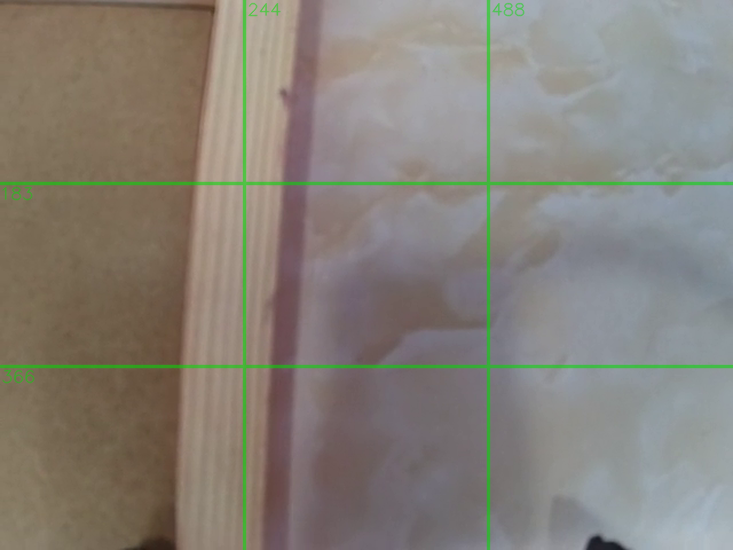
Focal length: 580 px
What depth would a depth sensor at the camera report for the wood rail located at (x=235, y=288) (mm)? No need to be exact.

94 mm

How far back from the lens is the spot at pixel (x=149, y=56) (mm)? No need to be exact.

100 mm

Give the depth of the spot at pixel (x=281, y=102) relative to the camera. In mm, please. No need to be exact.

96 mm

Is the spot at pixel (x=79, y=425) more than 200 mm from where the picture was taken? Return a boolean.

false

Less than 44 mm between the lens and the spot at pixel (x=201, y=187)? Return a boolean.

false

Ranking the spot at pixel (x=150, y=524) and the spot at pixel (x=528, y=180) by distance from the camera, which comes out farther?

the spot at pixel (x=528, y=180)

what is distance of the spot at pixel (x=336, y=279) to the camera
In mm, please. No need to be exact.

114 mm

